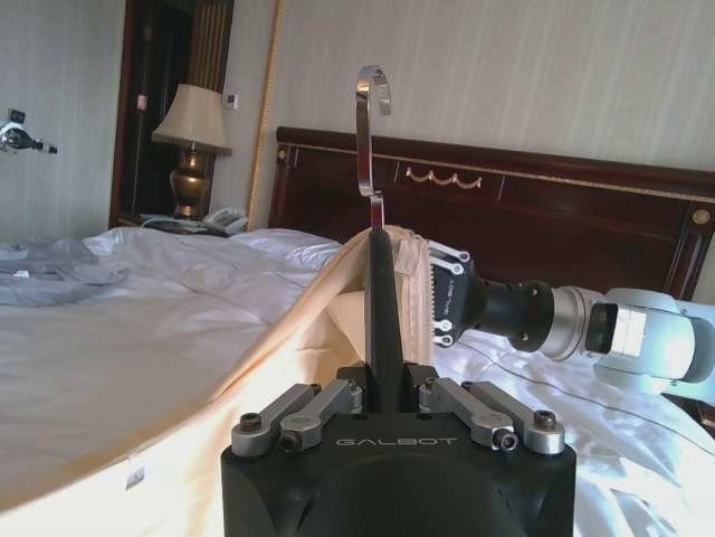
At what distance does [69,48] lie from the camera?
2.948 metres

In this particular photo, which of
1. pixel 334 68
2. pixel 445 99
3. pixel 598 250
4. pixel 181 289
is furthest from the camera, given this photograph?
pixel 334 68

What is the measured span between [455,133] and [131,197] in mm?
2683

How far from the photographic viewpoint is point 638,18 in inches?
60.00

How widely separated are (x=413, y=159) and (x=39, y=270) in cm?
144.5

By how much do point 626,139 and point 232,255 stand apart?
4.711 feet

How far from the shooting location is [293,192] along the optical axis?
2338 millimetres

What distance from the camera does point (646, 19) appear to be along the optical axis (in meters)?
1.512

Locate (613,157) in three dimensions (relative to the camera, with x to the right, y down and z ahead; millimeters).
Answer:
(916, -423, 1576)

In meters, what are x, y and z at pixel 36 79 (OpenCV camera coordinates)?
(-2.110, -1.269, 2.848)

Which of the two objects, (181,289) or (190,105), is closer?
(181,289)

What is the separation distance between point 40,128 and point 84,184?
1.467 ft

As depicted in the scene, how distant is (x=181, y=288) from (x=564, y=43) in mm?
1616

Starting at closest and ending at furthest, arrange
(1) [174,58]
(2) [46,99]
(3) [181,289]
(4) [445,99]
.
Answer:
(3) [181,289] → (4) [445,99] → (2) [46,99] → (1) [174,58]

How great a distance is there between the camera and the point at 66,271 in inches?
37.94

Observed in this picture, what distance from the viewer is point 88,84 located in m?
3.092

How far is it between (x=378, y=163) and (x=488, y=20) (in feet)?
2.401

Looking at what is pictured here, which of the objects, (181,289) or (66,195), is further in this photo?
(66,195)

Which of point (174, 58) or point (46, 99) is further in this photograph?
point (174, 58)

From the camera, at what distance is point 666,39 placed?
4.863 feet

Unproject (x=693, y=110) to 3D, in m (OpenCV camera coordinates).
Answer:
(1.106, -0.545, 1.450)

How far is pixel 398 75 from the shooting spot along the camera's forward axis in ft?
6.620

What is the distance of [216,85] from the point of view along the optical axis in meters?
2.657
